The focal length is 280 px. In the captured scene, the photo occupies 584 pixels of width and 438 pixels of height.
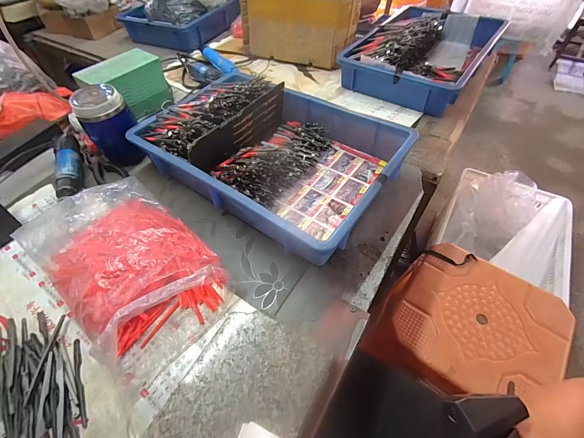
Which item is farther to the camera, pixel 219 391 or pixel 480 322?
pixel 480 322

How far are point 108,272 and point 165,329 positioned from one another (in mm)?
103

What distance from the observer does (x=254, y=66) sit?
32.39 inches

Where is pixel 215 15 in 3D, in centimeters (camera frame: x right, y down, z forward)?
(-25.2, -67.2, 92.3)

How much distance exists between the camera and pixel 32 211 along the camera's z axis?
0.499 metres

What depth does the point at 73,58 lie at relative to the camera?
3.229ft

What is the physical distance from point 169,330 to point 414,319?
0.431 meters

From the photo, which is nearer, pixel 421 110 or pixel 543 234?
pixel 421 110

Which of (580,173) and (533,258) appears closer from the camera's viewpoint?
(533,258)

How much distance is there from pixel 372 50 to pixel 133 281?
689 mm

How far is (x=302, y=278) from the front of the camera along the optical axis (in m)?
0.396

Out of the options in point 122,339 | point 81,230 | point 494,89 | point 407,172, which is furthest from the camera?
point 494,89

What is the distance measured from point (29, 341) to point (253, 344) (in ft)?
0.956

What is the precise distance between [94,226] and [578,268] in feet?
5.068

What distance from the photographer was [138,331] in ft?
1.169

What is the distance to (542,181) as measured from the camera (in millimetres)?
1438

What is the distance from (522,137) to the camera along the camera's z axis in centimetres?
147.5

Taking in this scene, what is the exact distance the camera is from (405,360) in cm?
53.2

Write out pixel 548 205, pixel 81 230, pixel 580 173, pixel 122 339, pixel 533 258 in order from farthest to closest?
pixel 580 173, pixel 548 205, pixel 533 258, pixel 81 230, pixel 122 339

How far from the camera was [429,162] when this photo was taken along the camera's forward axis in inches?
21.18

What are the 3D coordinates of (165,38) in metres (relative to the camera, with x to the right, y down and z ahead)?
(-0.403, -0.577, 0.894)

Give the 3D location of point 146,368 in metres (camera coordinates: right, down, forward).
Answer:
(-0.173, 0.178, 0.332)

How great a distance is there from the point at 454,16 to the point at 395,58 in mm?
357
